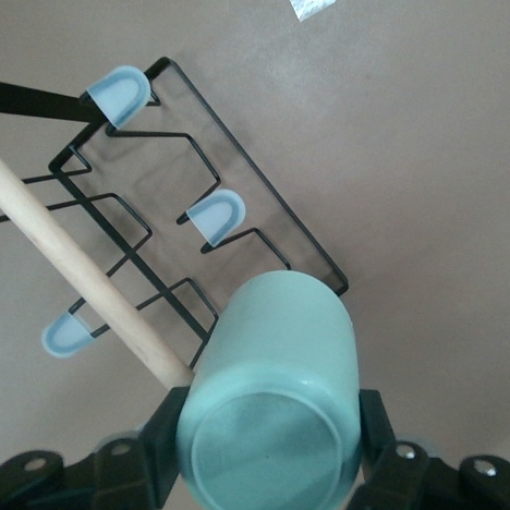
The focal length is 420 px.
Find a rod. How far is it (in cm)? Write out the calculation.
Pixel: (58, 259)
Edges: (52, 264), (75, 243)
Apparent size = √((75 - 52)² + (264 - 243)²) = 31 px
Actual size ≈ 1.3 cm
Depth = focal length × actual size / apparent size = 420 × 1.3 / 31 = 17.6 cm
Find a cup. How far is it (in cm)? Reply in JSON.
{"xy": [277, 397], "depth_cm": 11.6}
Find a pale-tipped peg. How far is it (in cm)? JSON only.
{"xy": [218, 217], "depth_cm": 19.6}
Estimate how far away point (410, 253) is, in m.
0.348
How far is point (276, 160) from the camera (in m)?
0.333
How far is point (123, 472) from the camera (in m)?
0.102
